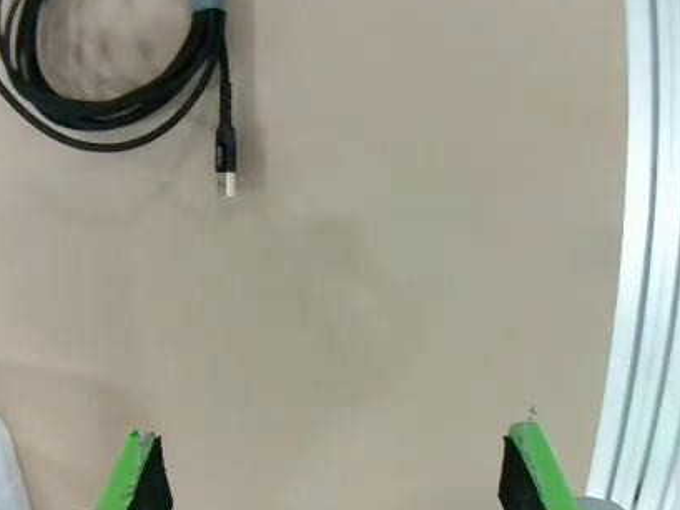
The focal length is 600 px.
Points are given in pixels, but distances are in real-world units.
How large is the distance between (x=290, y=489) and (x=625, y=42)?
31.9 cm

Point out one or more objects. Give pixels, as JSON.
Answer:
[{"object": "thin black cable coil", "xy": [205, 0]}]

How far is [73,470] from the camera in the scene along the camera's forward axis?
1.203ft

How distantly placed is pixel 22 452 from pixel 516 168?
371mm

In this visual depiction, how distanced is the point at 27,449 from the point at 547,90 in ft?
1.311

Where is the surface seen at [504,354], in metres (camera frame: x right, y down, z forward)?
(0.090, 0.054, 0.316)

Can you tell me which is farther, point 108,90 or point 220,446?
point 220,446

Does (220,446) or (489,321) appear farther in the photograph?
(220,446)

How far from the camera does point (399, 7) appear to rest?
0.286 m

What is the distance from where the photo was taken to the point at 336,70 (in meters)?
0.296

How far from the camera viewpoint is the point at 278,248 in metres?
0.318

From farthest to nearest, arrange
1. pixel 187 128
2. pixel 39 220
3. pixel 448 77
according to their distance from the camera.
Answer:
pixel 39 220
pixel 187 128
pixel 448 77

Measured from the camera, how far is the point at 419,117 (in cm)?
29.7

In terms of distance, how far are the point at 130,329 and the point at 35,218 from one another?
0.295 ft

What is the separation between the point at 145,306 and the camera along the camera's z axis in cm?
33.4

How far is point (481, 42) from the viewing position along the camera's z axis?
11.22 inches

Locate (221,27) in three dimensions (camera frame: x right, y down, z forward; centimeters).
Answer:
(-5.9, -11.5, 28.5)

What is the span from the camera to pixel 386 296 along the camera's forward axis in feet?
1.041
